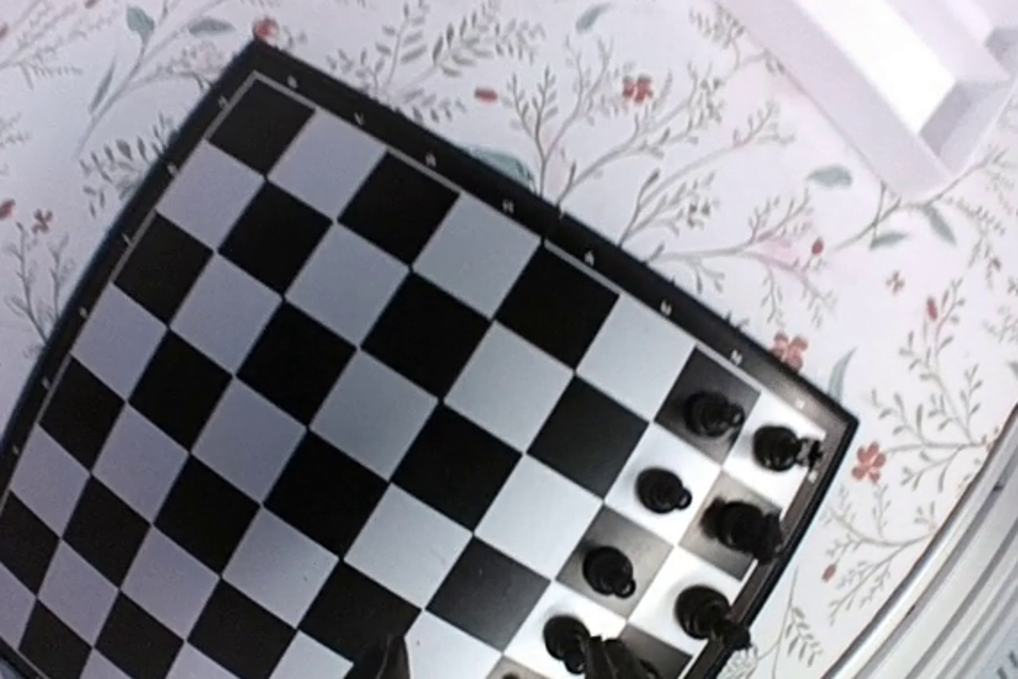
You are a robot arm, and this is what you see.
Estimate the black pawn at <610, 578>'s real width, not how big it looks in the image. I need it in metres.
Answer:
0.016 metres
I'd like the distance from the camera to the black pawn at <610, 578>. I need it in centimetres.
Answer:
18.9 centimetres
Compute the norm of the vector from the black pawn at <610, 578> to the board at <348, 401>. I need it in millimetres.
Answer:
104 millimetres
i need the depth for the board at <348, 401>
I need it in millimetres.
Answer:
195 millimetres
